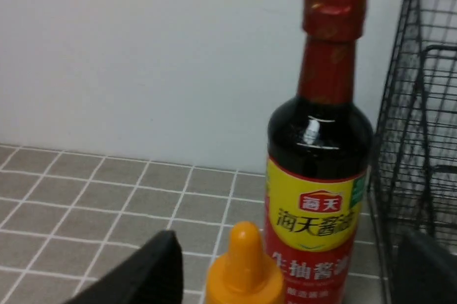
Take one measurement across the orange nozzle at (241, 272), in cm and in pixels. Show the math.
Physical size: about 2.9 cm
Edge pixels: (208, 272), (281, 272)
Size in the image = 281 - 208 = 73 px
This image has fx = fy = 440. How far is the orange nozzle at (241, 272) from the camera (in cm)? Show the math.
Distance = focal length * physical size / size in the image = 440 * 2.9 / 73 = 17.5 cm
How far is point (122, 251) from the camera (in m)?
0.40
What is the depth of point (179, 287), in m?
0.11
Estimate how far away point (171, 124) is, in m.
0.48
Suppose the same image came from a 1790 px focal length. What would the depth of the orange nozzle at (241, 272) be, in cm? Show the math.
Distance = focal length * physical size / size in the image = 1790 * 2.9 / 73 = 71.1 cm
